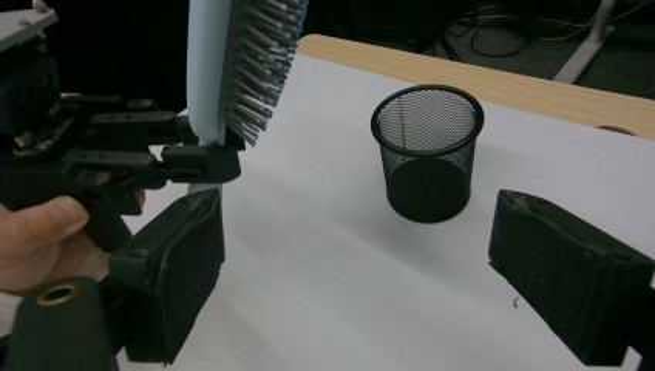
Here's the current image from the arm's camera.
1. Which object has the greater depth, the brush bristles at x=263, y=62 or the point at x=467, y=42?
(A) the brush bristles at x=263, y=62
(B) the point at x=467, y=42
B
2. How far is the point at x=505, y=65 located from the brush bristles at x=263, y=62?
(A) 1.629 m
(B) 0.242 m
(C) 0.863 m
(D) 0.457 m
A
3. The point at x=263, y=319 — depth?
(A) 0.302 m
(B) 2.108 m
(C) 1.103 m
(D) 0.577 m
A
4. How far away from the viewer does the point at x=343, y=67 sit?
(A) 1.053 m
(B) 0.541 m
B
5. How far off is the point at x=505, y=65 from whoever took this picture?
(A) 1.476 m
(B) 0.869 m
A
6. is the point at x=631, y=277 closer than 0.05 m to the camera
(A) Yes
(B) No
B
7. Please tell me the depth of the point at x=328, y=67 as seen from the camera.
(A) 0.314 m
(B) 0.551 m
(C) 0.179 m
B
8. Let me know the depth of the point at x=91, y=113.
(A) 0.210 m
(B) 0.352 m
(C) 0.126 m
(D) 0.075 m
A
